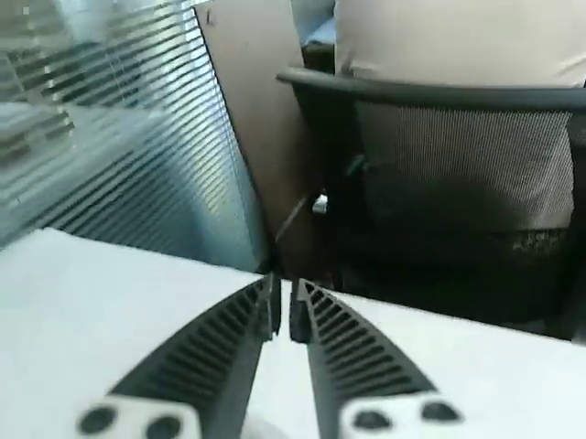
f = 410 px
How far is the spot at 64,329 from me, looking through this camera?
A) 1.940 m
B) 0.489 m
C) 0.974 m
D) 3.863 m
B) 0.489 m
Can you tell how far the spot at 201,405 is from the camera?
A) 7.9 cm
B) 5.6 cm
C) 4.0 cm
A) 7.9 cm
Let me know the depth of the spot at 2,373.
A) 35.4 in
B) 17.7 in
B) 17.7 in
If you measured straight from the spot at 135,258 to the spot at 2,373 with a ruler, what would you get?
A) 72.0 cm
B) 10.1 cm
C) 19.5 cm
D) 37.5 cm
C) 19.5 cm
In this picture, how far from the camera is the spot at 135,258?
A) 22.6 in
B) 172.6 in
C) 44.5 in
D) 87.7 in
A) 22.6 in
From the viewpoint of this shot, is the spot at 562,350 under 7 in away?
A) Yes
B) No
B) No
